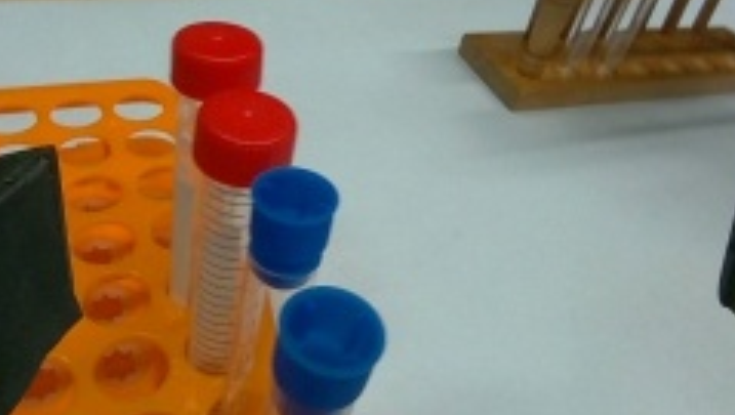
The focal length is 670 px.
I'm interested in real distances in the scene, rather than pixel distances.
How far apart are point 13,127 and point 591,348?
26.0 centimetres

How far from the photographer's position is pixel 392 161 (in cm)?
33.3

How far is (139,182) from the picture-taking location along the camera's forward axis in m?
0.219

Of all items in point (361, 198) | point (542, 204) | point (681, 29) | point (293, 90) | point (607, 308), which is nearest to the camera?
point (607, 308)

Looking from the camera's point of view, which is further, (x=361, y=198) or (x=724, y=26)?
(x=724, y=26)

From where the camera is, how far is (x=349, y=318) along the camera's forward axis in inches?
4.14

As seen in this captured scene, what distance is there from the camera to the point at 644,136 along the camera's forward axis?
1.311ft

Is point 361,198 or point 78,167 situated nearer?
point 78,167

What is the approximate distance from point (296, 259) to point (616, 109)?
34.6cm

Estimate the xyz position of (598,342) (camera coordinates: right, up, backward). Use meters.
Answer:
(0.090, -0.053, -0.273)

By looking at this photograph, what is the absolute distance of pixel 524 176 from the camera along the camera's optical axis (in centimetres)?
34.6

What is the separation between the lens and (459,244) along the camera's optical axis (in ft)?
0.981

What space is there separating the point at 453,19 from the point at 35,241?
16.89 inches

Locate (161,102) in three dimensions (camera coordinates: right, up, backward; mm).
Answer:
(-80, 41, -254)

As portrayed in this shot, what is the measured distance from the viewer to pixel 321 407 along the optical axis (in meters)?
0.101

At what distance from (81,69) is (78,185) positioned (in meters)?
0.154

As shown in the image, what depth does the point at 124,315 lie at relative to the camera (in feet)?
0.604

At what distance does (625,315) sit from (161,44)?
278 millimetres

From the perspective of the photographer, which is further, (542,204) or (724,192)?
(724,192)

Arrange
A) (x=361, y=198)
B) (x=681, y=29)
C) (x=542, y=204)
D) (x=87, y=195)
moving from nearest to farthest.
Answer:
(x=87, y=195), (x=361, y=198), (x=542, y=204), (x=681, y=29)

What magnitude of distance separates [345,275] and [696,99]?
0.998 ft

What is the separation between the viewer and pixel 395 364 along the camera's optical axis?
0.806ft

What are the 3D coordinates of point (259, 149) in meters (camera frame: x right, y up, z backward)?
(-0.021, 0.011, -0.128)
